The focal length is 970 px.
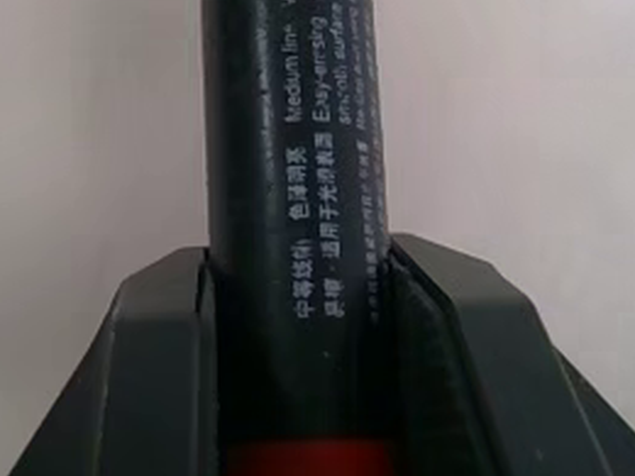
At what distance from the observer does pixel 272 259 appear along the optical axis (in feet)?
0.278

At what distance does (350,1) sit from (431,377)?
0.039 meters

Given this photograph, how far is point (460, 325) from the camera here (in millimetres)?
74

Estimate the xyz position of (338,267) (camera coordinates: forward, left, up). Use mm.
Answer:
(85, -2, -2)

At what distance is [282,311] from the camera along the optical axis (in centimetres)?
8.3

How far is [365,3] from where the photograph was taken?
0.096 m

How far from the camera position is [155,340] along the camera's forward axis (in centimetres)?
7.1

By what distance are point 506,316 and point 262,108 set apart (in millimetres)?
29

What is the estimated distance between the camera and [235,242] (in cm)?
8.7

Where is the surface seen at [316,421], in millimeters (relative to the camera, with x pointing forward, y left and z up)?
(81, 0, -15)

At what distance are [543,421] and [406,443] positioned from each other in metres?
0.018

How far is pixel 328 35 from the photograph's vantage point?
0.091 meters

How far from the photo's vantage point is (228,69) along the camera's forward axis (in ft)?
0.299

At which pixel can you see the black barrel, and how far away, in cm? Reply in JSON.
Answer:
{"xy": [286, 50], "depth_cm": 9.0}
